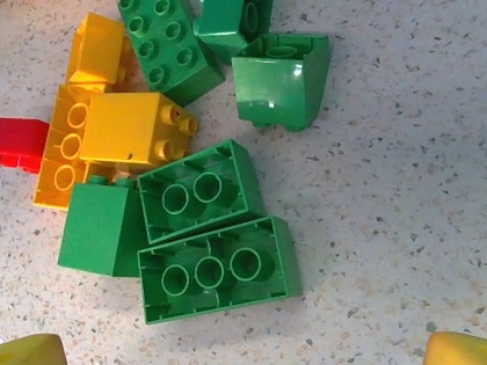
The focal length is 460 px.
Question: Please check if the green lego at pixel (237,265)'s width goes beyond 20mm. Answer yes or no.
Answer: yes

Question: Which one is more in the foreground, the green lego at pixel (237,265) or the red lego at pixel (17,138)?
Answer: green lego

Question: What's the biggest dimension of the green lego at pixel (237,265) (millimeters)? Roughly is fine. Just the number.
Answer: 66

